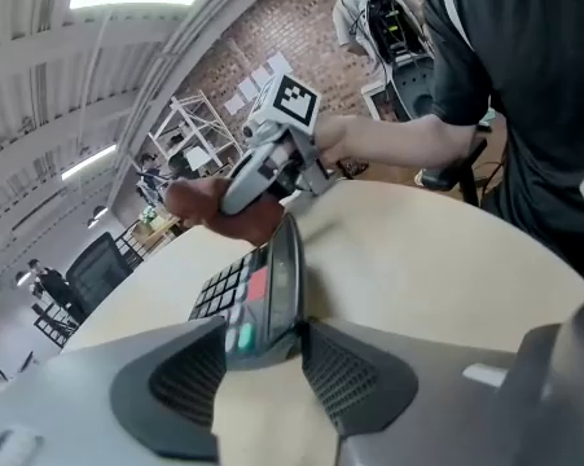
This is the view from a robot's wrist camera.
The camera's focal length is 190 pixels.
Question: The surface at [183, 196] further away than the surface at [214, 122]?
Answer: nope

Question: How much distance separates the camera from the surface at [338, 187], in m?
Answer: Roughly 0.28 m.

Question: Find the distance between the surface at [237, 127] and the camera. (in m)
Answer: Approximately 2.67 m.

